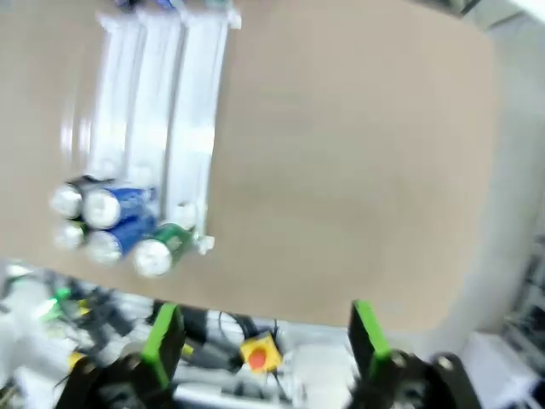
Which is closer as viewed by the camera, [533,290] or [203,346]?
[203,346]

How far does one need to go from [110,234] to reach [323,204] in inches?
12.44

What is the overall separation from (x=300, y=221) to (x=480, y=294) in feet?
5.285

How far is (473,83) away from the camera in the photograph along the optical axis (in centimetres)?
42.6

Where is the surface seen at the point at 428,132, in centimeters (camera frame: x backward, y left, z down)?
(-45.1, -25.3, -13.0)

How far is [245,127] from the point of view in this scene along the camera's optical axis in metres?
0.459

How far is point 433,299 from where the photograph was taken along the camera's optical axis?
522 millimetres

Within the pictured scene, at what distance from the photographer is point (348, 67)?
1.418 ft

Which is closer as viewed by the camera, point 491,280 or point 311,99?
point 311,99

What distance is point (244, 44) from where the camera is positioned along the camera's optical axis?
42.8 centimetres

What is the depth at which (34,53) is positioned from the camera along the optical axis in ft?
1.402

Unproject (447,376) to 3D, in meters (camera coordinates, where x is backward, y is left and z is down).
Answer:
(-0.079, -0.056, 0.053)

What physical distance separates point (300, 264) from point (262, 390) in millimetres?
464

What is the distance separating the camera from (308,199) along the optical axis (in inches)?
19.05

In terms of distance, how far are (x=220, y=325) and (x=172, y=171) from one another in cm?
41.3

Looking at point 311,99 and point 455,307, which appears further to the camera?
point 455,307

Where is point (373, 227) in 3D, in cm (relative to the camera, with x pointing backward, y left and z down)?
(-49.1, -16.4, 2.4)

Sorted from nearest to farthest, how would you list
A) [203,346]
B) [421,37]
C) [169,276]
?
[421,37]
[169,276]
[203,346]

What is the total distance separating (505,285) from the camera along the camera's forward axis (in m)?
1.478

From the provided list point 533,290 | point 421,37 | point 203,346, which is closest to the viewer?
point 421,37

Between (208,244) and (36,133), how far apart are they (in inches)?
16.42

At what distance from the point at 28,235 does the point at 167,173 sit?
383 mm

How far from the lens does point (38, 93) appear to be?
449 millimetres
